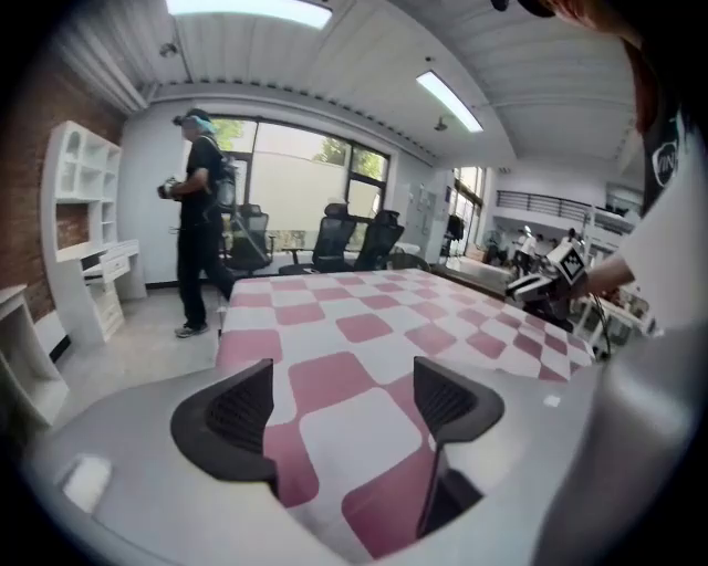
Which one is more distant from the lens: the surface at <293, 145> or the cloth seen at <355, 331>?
the surface at <293, 145>

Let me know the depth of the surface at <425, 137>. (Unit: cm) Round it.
259 cm

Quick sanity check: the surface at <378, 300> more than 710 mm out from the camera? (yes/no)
no

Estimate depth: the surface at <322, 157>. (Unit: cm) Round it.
261 cm

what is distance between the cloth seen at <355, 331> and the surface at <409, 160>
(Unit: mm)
4267 mm

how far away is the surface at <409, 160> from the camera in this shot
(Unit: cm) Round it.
320 cm

